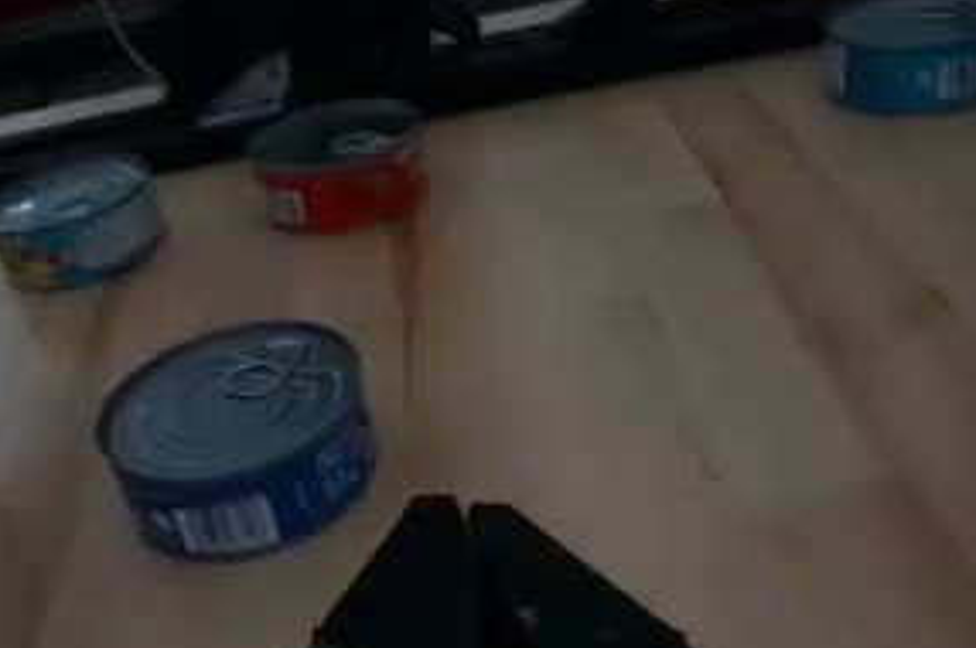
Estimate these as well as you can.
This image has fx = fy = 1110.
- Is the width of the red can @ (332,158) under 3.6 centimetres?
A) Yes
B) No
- B) No
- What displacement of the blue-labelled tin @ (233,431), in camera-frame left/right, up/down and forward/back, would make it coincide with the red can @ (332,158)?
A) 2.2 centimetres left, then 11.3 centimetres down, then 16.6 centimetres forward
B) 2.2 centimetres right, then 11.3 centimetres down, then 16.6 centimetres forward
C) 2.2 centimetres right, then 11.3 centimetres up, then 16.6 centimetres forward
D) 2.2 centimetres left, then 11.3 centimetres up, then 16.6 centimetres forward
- C) 2.2 centimetres right, then 11.3 centimetres up, then 16.6 centimetres forward
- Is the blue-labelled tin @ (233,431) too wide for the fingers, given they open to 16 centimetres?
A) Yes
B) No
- B) No
